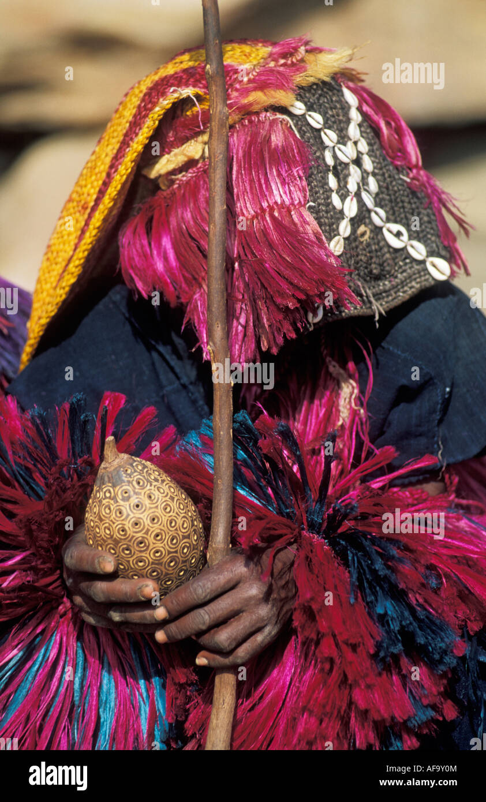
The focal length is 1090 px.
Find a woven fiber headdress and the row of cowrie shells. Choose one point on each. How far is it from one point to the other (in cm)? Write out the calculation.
Woven fiber headdress: at (261, 198), depth ≈ 83.0 cm
Row of cowrie shells: at (366, 195), depth ≈ 88.2 cm
Offset across the image ≈ 8.7 cm
Depth offset = 88.2 - 83.0 = 5.2 cm
Total distance = √(offset across the image² + depth offset²) = √(8.7² + 5.2²) = 10.1 cm
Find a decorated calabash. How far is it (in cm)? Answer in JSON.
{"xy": [144, 520], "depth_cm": 74.1}
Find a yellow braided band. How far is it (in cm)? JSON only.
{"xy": [94, 170], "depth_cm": 91.2}
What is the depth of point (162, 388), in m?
0.906
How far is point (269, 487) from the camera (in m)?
0.812
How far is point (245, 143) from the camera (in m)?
0.837
